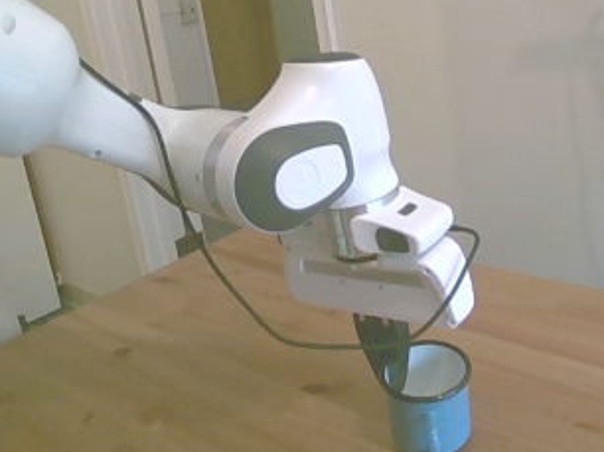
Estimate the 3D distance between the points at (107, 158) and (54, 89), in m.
0.159
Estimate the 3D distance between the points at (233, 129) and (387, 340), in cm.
26.8
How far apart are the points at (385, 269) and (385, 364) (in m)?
0.117
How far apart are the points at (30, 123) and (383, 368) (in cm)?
43.0
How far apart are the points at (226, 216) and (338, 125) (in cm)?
11.7
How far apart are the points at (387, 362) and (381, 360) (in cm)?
0.7
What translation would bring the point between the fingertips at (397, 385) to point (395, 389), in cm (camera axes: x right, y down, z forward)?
-0.2, 0.0, -1.4
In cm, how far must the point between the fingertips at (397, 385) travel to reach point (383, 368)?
3.0
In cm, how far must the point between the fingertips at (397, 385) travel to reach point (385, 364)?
3.2
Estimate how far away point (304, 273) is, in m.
0.767
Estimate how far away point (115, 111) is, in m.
0.625
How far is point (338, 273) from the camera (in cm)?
74.0
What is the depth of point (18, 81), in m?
0.459
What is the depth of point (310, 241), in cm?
74.7
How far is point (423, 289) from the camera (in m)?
0.687
